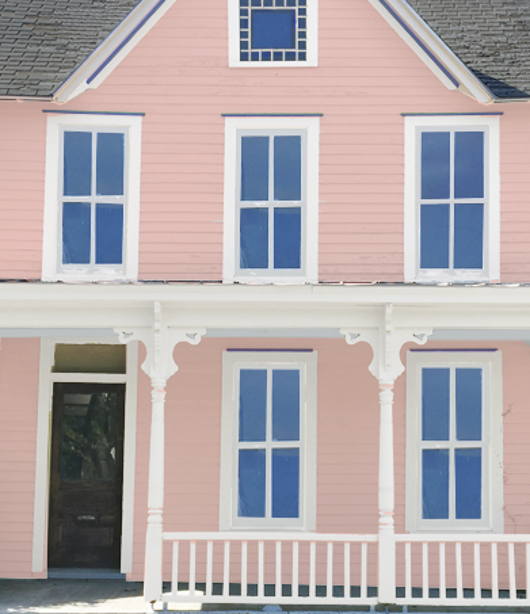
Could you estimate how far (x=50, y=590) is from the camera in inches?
409

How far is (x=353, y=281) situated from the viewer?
1148 cm

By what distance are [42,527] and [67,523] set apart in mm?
396

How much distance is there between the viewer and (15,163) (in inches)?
453

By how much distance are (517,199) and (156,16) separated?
489 centimetres

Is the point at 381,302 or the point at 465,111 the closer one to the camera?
the point at 381,302

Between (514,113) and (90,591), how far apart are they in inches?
291

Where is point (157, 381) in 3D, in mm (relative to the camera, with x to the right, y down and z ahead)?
(-1075, 747, 9629)

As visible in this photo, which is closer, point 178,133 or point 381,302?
point 381,302

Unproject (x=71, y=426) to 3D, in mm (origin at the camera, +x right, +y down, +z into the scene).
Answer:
(-2369, 1455, 11729)

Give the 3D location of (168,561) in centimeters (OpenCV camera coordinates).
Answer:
(-107, 282, 1068)

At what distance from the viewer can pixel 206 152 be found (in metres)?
11.5

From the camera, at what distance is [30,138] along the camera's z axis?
11550 mm

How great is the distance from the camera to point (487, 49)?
12216 millimetres

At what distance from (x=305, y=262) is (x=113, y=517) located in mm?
3829

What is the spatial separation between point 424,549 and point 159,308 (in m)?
3.48

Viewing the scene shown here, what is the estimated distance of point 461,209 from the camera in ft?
37.9

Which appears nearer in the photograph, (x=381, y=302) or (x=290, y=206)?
(x=381, y=302)

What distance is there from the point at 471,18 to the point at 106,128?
518 centimetres

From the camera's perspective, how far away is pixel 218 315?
32.1 feet

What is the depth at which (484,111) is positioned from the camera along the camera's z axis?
1157 cm
